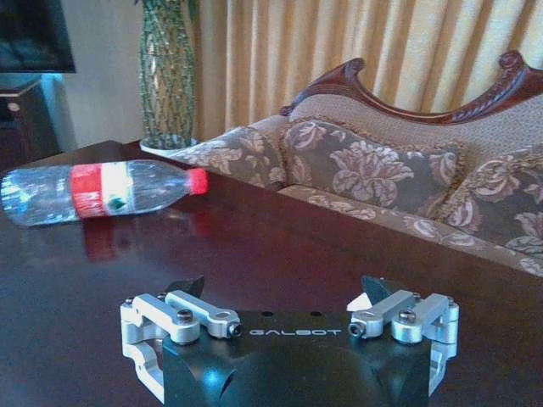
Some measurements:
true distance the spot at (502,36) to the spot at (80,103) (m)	2.50
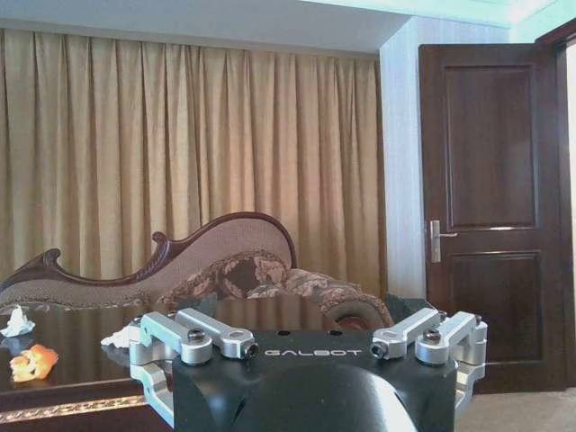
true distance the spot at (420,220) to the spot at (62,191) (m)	2.36
